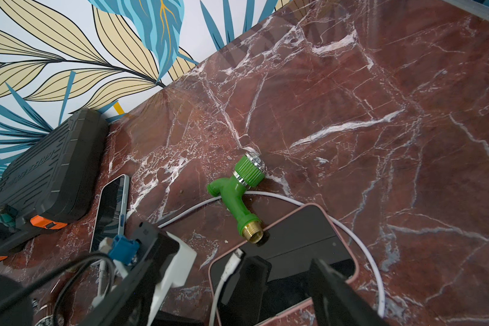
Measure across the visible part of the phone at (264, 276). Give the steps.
Real size ≈ 14.5 cm
Edges: (218, 302), (340, 236)
Size in pixels = √((340 - 218)² + (302 - 236)²) = 139 px
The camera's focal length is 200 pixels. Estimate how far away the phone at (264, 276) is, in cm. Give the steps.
Distance = focal length × real size / size in pixels = 200 × 14.5 / 139 = 20.9 cm
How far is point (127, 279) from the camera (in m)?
0.081
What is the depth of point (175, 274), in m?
0.157
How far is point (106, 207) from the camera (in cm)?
40.3
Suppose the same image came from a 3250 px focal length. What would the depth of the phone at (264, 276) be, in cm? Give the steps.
Distance = focal length × real size / size in pixels = 3250 × 14.5 / 139 = 339.0 cm
